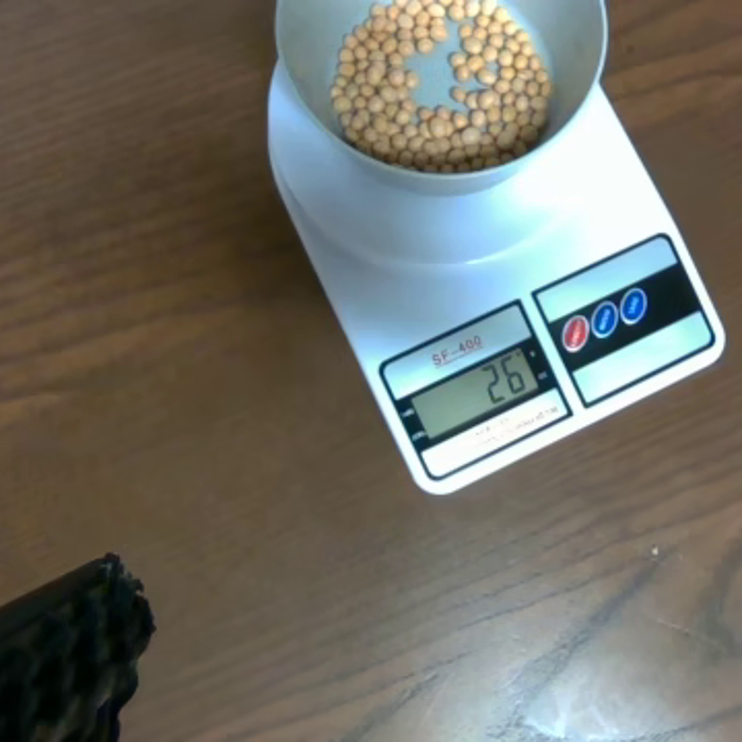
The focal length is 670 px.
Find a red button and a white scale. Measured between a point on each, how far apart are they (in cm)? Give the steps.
Red button: at (578, 328), depth ≈ 29.3 cm
White scale: at (524, 330), depth ≈ 29.0 cm
Offset in the image plane ≈ 2.4 cm
Depth offset = 29.3 - 29.0 = 0.3 cm
Distance = sqrt(offset in the image plane^2 + depth offset^2) = sqrt(2.4^2 + 0.3^2) = 2.4 cm
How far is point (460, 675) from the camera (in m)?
0.29
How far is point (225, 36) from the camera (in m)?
0.33
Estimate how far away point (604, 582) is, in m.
0.30
